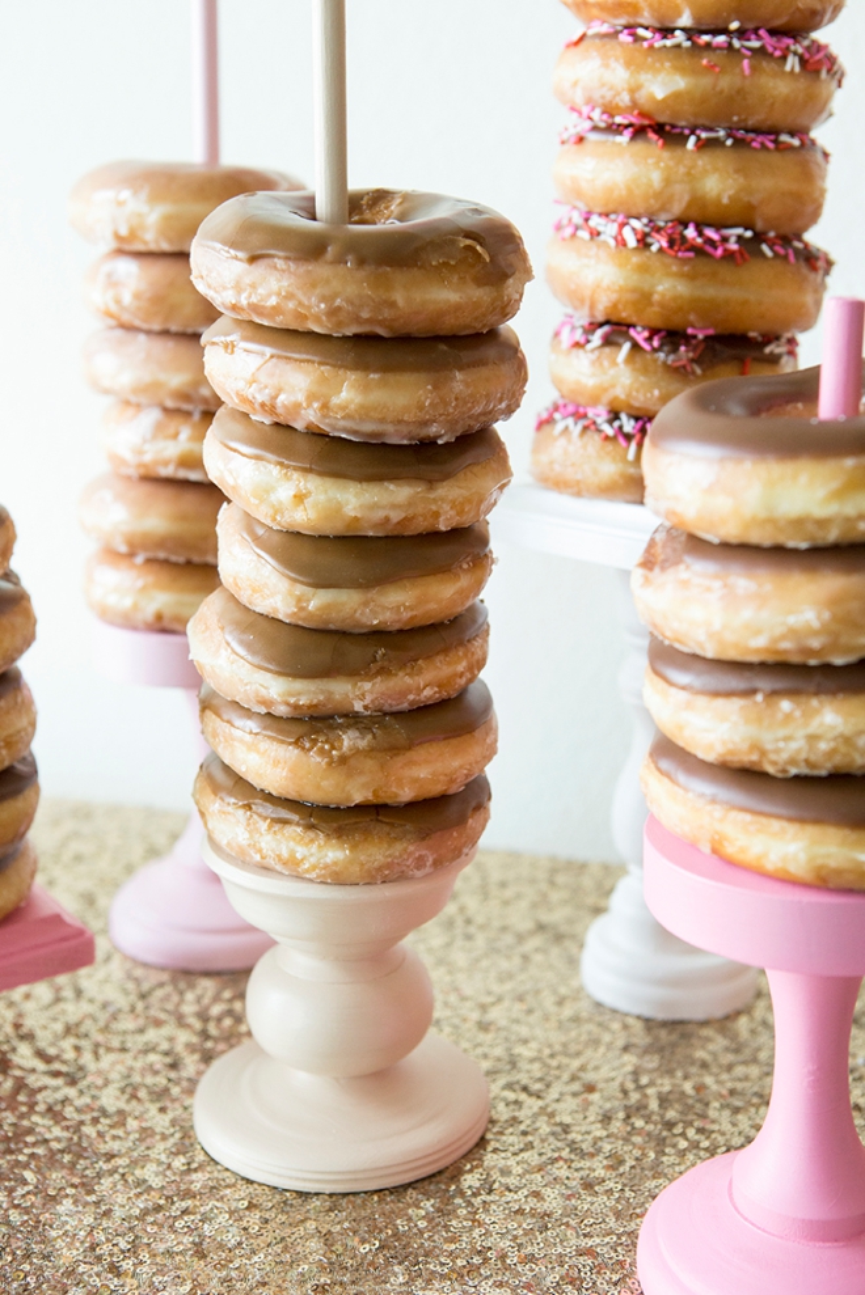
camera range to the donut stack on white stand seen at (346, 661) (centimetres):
67.4
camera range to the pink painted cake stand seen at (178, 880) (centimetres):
89.9
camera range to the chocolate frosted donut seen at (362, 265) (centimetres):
64.3
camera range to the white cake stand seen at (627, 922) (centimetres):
85.0
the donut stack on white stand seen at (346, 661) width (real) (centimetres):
7.8
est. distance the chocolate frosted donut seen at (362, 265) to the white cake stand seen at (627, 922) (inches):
11.7
